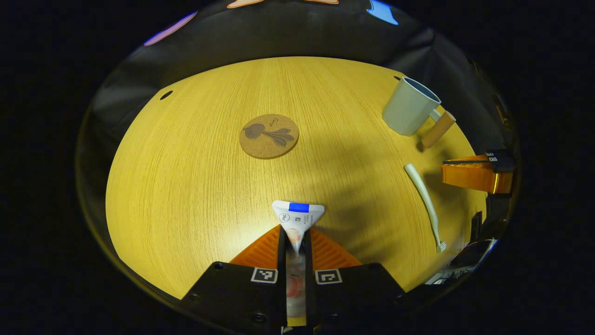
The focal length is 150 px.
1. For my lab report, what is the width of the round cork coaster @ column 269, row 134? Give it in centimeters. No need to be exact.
8 centimeters.
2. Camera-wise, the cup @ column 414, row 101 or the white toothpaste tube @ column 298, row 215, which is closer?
The white toothpaste tube.
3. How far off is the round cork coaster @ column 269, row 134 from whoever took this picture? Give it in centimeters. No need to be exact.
19 centimeters.
